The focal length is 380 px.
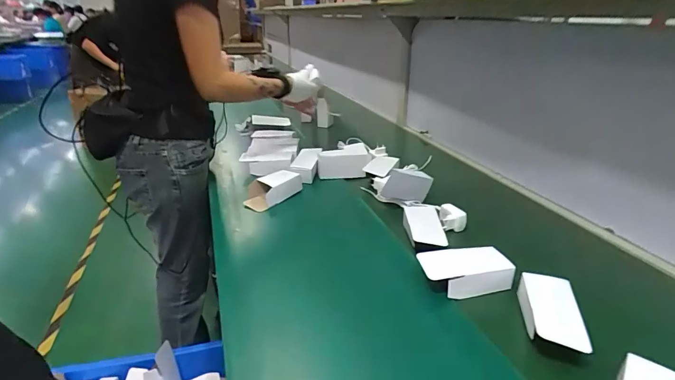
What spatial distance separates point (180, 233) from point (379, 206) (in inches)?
21.00

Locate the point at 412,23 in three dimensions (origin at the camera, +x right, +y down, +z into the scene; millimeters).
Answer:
(259, -572, 1291)

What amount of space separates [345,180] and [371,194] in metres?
0.098

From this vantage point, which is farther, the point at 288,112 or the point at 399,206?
the point at 288,112

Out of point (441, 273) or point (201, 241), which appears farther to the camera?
point (201, 241)

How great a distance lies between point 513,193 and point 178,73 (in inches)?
36.93

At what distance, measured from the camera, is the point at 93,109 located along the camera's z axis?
93.9 cm

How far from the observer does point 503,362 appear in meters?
0.494

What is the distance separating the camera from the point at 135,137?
0.873 meters

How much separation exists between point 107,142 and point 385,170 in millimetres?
687

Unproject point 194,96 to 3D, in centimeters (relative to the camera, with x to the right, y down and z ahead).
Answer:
(-35.4, -23.3, 93.2)

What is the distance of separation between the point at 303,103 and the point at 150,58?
0.426m

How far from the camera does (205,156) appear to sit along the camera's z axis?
3.195 feet

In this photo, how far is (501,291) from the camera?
0.613 meters

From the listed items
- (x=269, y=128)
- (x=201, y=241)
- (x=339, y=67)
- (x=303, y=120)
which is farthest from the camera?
(x=339, y=67)

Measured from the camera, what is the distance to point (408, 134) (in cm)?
158.2

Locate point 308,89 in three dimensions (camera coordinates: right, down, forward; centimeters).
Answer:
(-8.2, -28.5, 106.7)

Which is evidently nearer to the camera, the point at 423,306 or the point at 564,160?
the point at 423,306

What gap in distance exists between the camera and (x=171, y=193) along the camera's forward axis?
938 millimetres

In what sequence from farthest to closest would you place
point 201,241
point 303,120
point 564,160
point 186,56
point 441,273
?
point 303,120
point 564,160
point 201,241
point 186,56
point 441,273

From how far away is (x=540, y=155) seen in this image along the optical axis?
117.8 centimetres

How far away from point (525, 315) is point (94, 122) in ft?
3.342

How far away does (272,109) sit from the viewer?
164.7 centimetres
